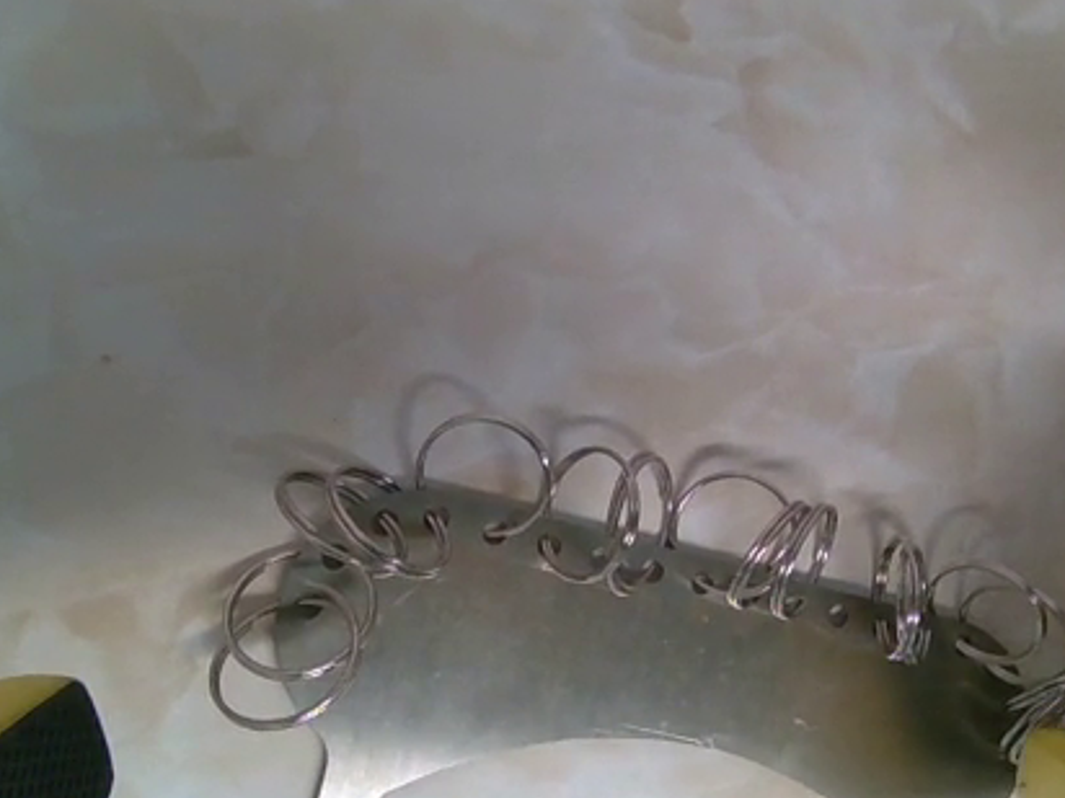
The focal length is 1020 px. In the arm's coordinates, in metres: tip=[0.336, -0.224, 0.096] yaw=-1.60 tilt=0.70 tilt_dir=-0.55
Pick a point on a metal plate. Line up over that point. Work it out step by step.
Metal plate: pixel (495, 654)
Going straight down, the gripper lands at: (411, 633)
Gap right in the picture ≈ 0.014 m
Gap up in the picture ≈ -0.004 m
Picture right, in the arm's axes = (cos(yaw), sin(yaw)) = (cos(-1.60), sin(-1.60)) = (-0.029, -1.000)
Picture up, in the arm's axes = (-sin(yaw), cos(yaw)) = (1.000, -0.029)
Move = gap right × picture right + gap up × picture up = 0.014 × (-0.029, -1.000) + (-0.004) × (1.000, -0.029) = (-0.004, -0.014) m
Target = tip + move = (0.336, -0.224) + (-0.004, -0.014) = (0.332, -0.238) m
Distance to move = √((-0.004)² + (-0.014)²) = 0.015 m
Lined up to begin with (within 0.02 m)? 0.015 < 0.02, so yes
